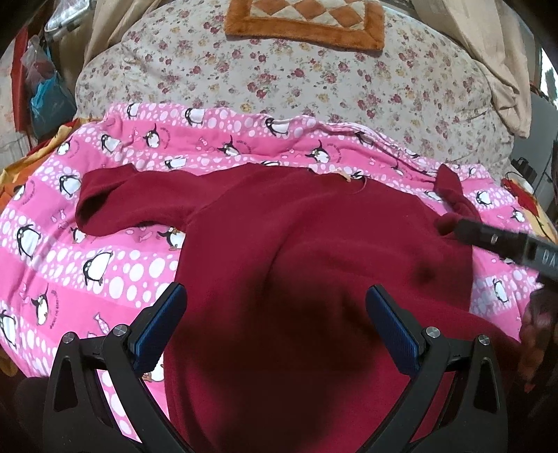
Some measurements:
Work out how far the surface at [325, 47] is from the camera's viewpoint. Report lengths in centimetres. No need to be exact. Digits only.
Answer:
36
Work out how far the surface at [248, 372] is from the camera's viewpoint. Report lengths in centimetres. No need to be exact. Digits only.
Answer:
13
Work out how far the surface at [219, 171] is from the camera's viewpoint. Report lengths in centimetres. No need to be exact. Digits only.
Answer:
34
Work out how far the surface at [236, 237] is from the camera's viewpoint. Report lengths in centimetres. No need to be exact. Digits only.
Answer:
21
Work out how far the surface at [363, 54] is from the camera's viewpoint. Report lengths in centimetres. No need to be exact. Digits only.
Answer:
36
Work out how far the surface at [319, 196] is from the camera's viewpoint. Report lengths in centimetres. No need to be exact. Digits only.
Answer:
28
